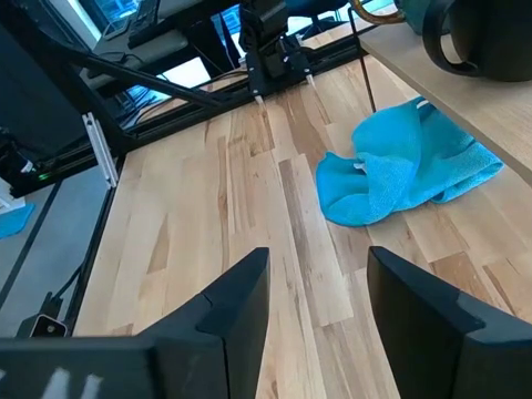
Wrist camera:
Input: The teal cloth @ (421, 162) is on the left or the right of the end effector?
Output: Right.
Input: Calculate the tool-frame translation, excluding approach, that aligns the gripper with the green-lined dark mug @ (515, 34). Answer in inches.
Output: Right 5.7 inches; up 3.0 inches.
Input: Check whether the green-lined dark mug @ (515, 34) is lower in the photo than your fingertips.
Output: No.
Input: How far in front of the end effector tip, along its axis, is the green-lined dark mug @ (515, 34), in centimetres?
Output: 17.6 centimetres.
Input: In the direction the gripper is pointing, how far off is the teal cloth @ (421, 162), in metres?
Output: 0.329 metres.
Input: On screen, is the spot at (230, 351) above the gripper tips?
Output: No.
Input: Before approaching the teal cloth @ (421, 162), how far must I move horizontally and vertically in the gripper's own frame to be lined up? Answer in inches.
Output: Right 5.8 inches; down 2.1 inches.
